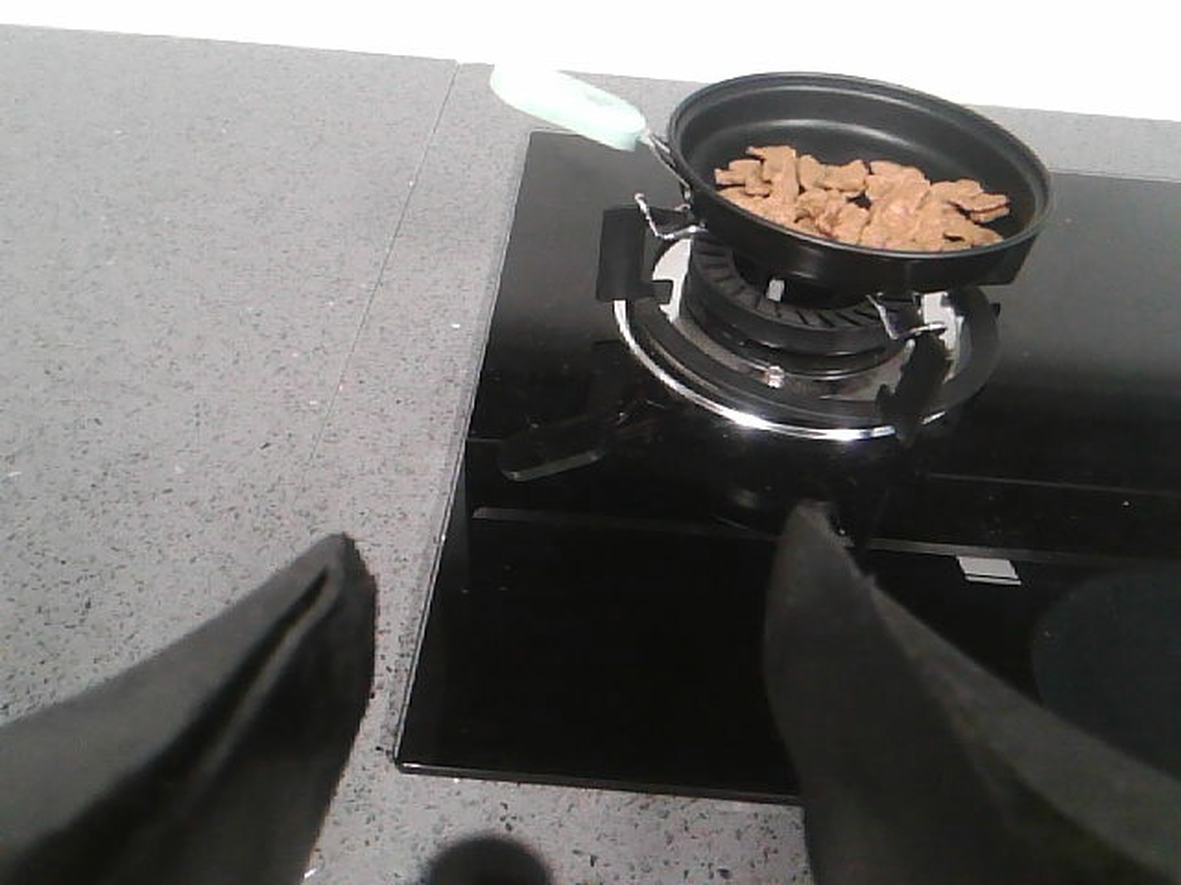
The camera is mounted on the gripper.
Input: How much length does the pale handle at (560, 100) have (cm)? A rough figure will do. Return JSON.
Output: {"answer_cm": 6}
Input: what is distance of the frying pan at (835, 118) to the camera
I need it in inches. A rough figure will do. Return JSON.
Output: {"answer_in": 18}
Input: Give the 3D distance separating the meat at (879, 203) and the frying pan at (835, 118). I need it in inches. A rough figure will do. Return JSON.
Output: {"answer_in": 3}
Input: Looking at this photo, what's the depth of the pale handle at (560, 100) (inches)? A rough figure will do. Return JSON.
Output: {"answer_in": 14}
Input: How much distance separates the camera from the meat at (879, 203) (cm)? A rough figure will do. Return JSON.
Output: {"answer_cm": 39}
